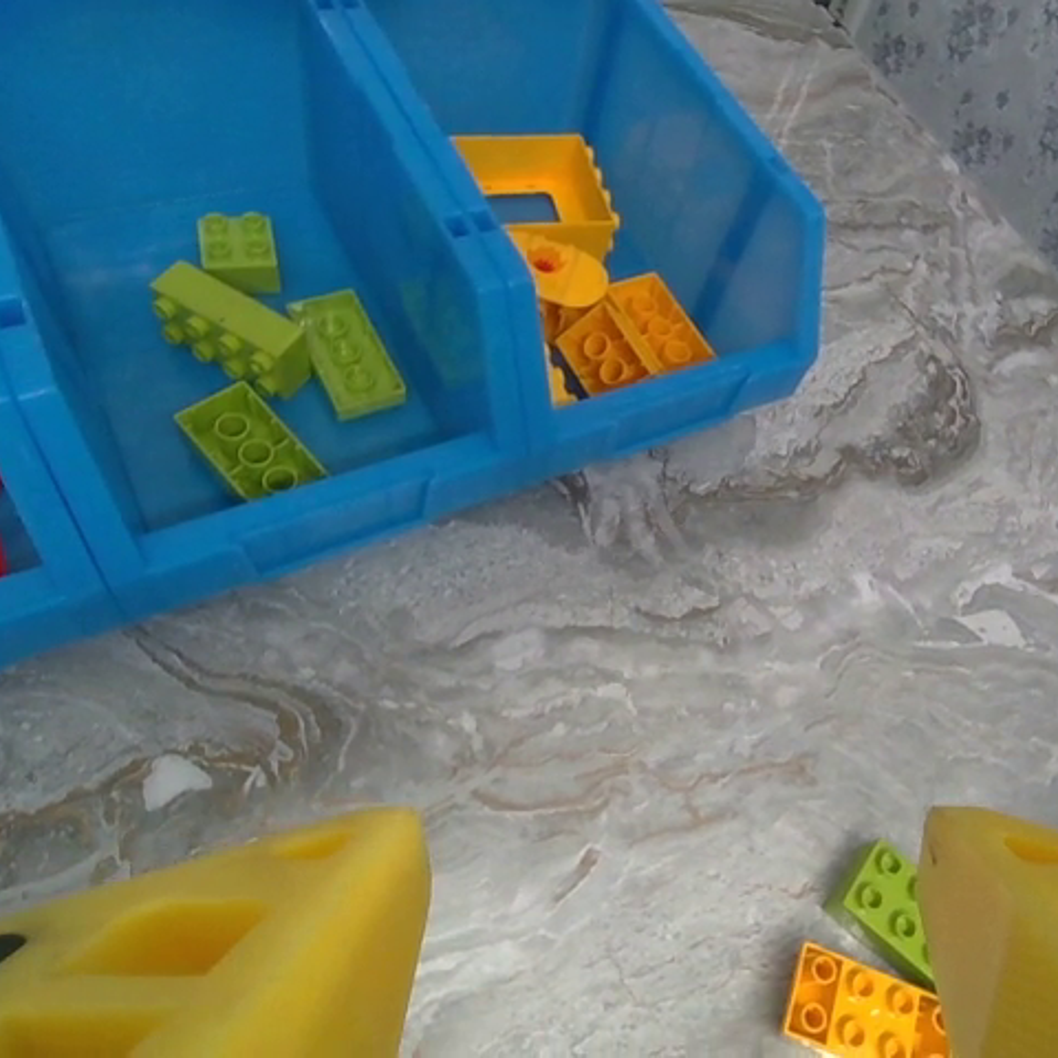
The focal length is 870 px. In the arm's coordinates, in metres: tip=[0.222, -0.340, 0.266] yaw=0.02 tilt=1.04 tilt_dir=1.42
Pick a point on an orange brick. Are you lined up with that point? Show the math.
Orange brick: at (854, 1003)
Going straight down, the gripper lands at: (478, 1005)
Offset right in the image ≈ 0.131 m
Offset up in the image ≈ 0.001 m
Image right, in the arm's axes = (cos(yaw), sin(yaw)) = (cos(0.02), sin(0.02)) = (1.000, 0.020)
Image up, in the arm's axes = (-sin(yaw), cos(yaw)) = (-0.020, 1.000)
Move = offset right * image right + offset up * image up = 0.131 * (1.000, 0.020) + 0.001 * (-0.020, 1.000) = (0.131, 0.004) m
Target = tip + move = (0.222, -0.340) + (0.131, 0.004) = (0.353, -0.336) m
Length of the move = sqrt(0.131^2 + 0.004^2) = 0.131 m
Lined up (within 0.02 m)? 0.131 >= 0.02, so no
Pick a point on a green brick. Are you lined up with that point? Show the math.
Green brick: at (889, 902)
Going straight down, the gripper lands at: (478, 1005)
Offset right in the image ≈ 0.149 m
Offset up in the image ≈ 0.036 m
Image right, in the arm's axes = (cos(yaw), sin(yaw)) = (cos(0.02), sin(0.02)) = (1.000, 0.020)
Image up, in the arm's axes = (-sin(yaw), cos(yaw)) = (-0.020, 1.000)
Move = offset right * image right + offset up * image up = 0.149 * (1.000, 0.020) + 0.036 * (-0.020, 1.000) = (0.148, 0.039) m
Target = tip + move = (0.222, -0.340) + (0.148, 0.039) = (0.370, -0.301) m
Length of the move = sqrt(0.148^2 + 0.039^2) = 0.153 m
Lined up (within 0.02 m)? 0.153 >= 0.02, so no
